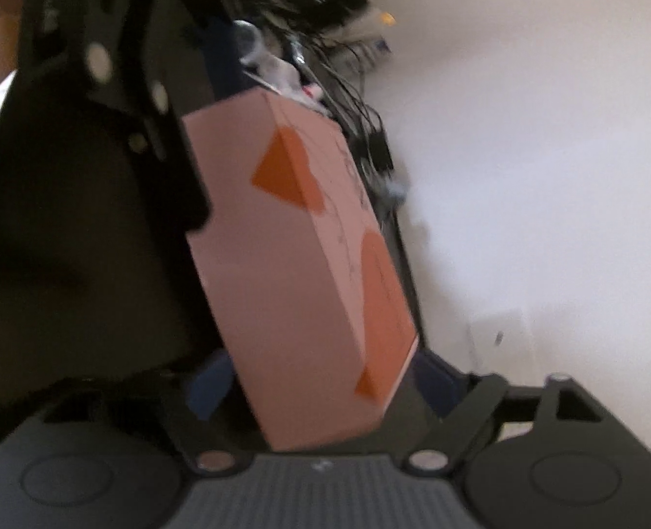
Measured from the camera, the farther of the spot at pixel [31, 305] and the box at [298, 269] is the box at [298, 269].
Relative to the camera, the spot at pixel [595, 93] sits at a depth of 18.8 in.
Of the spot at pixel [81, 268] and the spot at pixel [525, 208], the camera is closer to the spot at pixel [81, 268].
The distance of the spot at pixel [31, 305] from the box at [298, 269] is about 4.1 in.
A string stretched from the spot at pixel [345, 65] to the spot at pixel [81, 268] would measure 27.9 in.
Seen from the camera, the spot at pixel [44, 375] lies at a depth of 3.4 in.
